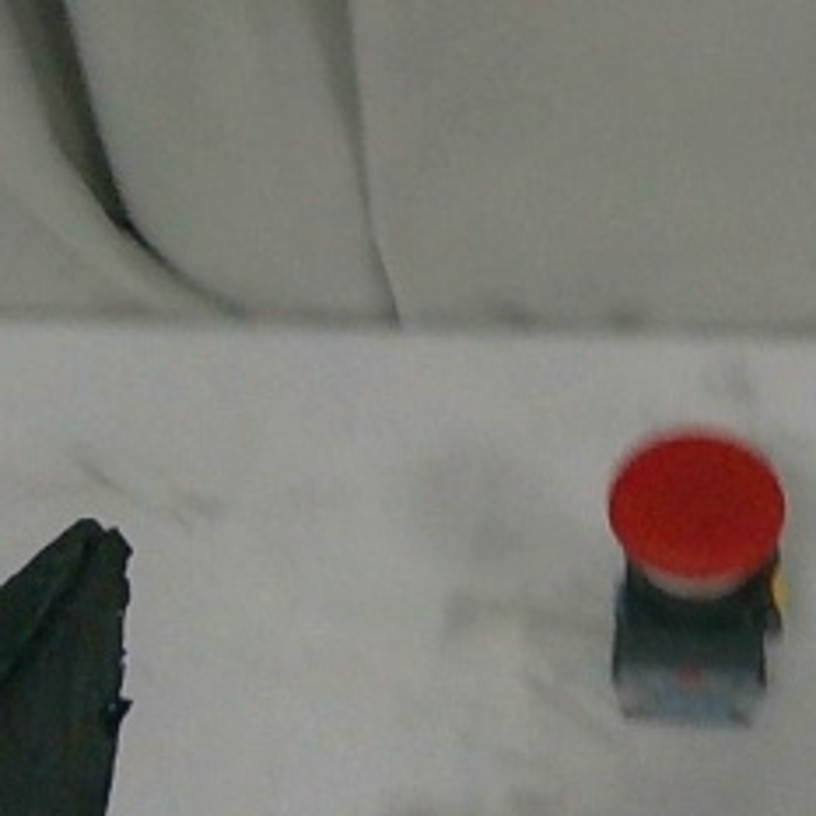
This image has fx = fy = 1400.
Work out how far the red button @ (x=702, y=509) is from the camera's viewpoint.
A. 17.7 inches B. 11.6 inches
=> B
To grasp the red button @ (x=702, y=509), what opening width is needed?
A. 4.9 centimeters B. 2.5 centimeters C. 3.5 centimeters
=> C
